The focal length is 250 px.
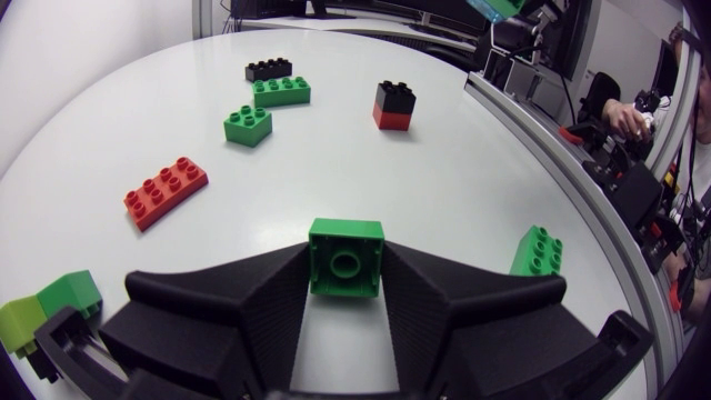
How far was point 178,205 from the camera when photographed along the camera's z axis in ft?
0.475

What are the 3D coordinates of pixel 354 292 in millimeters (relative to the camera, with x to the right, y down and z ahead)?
(5, 50, 105)

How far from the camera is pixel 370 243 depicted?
0.108 meters

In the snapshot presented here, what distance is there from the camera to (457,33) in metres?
1.741

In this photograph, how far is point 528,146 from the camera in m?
0.268

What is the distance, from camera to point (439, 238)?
15.0 centimetres

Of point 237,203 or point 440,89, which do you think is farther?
point 440,89

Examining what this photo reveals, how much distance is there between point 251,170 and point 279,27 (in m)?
0.954

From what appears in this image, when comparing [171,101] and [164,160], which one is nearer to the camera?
[164,160]

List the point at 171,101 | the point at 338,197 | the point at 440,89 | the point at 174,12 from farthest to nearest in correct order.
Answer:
the point at 174,12
the point at 440,89
the point at 171,101
the point at 338,197

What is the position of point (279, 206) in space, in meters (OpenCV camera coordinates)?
(-0.041, 0.016, 0.157)

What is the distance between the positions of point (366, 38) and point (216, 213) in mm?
740

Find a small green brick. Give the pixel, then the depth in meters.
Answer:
(347, 252), 0.100 meters

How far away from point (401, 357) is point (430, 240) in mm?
93

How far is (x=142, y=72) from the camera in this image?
14.71 inches

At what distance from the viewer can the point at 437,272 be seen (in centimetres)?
5.6

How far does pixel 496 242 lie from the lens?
15.0 cm
